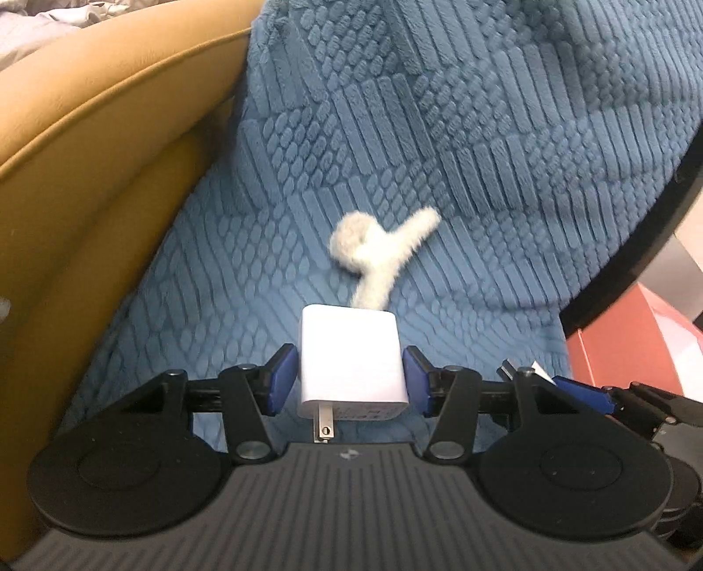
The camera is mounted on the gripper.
Point to the white charger cube, then give the depth in mm.
(351,356), 136 mm
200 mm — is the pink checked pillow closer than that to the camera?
I can't see the pink checked pillow here.
Tell me the distance from the viewpoint to pixel (126,270). Answer in mm. Reply in plain English.
That's 152 mm.
